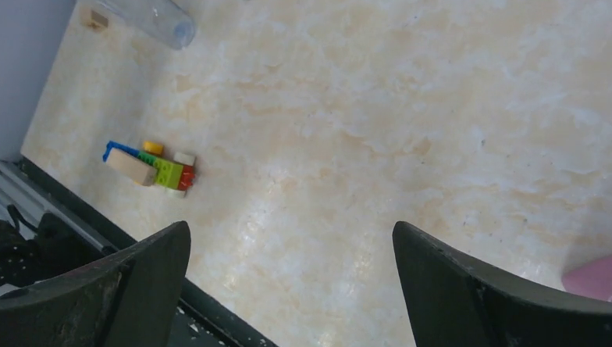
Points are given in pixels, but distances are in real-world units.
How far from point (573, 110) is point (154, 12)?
0.492m

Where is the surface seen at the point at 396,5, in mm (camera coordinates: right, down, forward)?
(103, -192, 390)

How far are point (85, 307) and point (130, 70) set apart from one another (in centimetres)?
56.3

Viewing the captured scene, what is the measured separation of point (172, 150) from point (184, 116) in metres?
0.053

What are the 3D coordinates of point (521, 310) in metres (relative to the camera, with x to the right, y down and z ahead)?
(0.041, 0.026, 0.065)

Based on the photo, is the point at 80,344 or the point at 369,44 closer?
the point at 80,344

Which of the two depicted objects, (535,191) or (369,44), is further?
(369,44)

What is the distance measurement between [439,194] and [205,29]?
395mm

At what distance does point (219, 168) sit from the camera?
0.455 m

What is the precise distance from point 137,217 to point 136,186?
4.8 cm

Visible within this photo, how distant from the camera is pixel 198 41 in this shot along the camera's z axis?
0.495m

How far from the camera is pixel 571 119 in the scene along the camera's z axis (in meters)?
0.314

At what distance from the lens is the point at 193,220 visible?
0.461 metres

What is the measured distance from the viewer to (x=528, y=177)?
0.321 m

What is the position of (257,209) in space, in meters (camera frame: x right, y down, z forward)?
(-0.062, 0.046, 0.426)

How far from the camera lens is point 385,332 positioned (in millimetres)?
352

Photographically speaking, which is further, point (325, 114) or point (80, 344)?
point (325, 114)

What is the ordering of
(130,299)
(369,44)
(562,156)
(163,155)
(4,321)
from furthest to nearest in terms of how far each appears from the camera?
(163,155)
(369,44)
(562,156)
(130,299)
(4,321)

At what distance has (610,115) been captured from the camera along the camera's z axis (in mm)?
304

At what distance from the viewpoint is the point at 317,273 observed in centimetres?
38.7

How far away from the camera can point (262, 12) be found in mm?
459

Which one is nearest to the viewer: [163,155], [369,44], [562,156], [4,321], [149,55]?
[4,321]

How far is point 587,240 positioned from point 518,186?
70 millimetres
